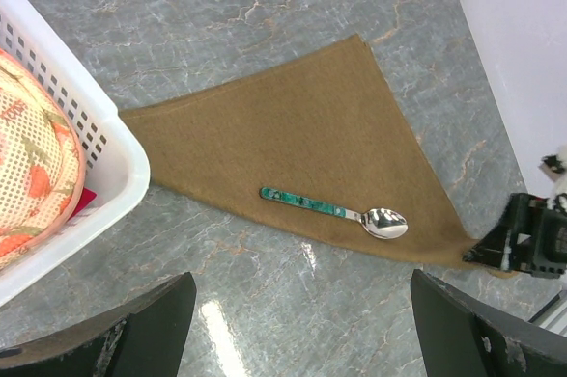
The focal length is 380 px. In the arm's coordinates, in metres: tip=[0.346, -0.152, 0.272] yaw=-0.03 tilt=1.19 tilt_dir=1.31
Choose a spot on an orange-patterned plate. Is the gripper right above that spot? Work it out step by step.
Orange-patterned plate: pixel (37, 156)
Going straight down, the gripper lands at: (172, 309)
Offset right in the picture ≈ -0.117 m
Offset up in the picture ≈ 0.100 m
Picture right, in the arm's axes = (cos(yaw), sin(yaw)) = (cos(-0.03), sin(-0.03)) = (1.000, -0.030)
Picture up, in the arm's axes = (-sin(yaw), cos(yaw)) = (0.030, 1.000)
Move = offset right * picture right + offset up * picture up = -0.117 * (1.000, -0.030) + 0.100 * (0.030, 1.000) = (-0.114, 0.104) m
Goal = tip + move = (0.346, -0.152) + (-0.114, 0.104) = (0.232, -0.048) m
Distance to move = sqrt((-0.114)^2 + 0.104^2) = 0.154 m
Lined up (within 0.02 m)? 0.154 >= 0.02, so no
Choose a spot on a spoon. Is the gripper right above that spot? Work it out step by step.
Spoon: pixel (382, 224)
Going straight down, the gripper lands at: (172, 309)
Offset right in the picture ≈ 0.258 m
Offset up in the picture ≈ 0.117 m
Picture right, in the arm's axes = (cos(yaw), sin(yaw)) = (cos(-0.03), sin(-0.03)) = (1.000, -0.030)
Picture up, in the arm's axes = (-sin(yaw), cos(yaw)) = (0.030, 1.000)
Move = offset right * picture right + offset up * picture up = 0.258 * (1.000, -0.030) + 0.117 * (0.030, 1.000) = (0.262, 0.109) m
Goal = tip + move = (0.346, -0.152) + (0.262, 0.109) = (0.608, -0.043) m
Distance to move = sqrt(0.262^2 + 0.109^2) = 0.284 m
Lined up (within 0.02 m)? 0.284 >= 0.02, so no
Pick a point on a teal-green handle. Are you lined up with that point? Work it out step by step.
Teal-green handle: pixel (269, 193)
Going straight down, the gripper lands at: (172, 309)
Offset right in the picture ≈ 0.095 m
Offset up in the picture ≈ 0.134 m
Picture right, in the arm's axes = (cos(yaw), sin(yaw)) = (cos(-0.03), sin(-0.03)) = (1.000, -0.030)
Picture up, in the arm's axes = (-sin(yaw), cos(yaw)) = (0.030, 1.000)
Move = offset right * picture right + offset up * picture up = 0.095 * (1.000, -0.030) + 0.134 * (0.030, 1.000) = (0.099, 0.131) m
Goal = tip + move = (0.346, -0.152) + (0.099, 0.131) = (0.445, -0.021) m
Distance to move = sqrt(0.099^2 + 0.131^2) = 0.164 m
Lined up (within 0.02 m)? 0.164 >= 0.02, so no
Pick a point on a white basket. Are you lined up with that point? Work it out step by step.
White basket: pixel (119, 169)
Going straight down, the gripper lands at: (172, 309)
Offset right in the picture ≈ -0.065 m
Offset up in the picture ≈ 0.099 m
Picture right, in the arm's axes = (cos(yaw), sin(yaw)) = (cos(-0.03), sin(-0.03)) = (1.000, -0.030)
Picture up, in the arm's axes = (-sin(yaw), cos(yaw)) = (0.030, 1.000)
Move = offset right * picture right + offset up * picture up = -0.065 * (1.000, -0.030) + 0.099 * (0.030, 1.000) = (-0.062, 0.101) m
Goal = tip + move = (0.346, -0.152) + (-0.062, 0.101) = (0.284, -0.051) m
Distance to move = sqrt((-0.062)^2 + 0.101^2) = 0.119 m
Lined up (within 0.02 m)? 0.119 >= 0.02, so no
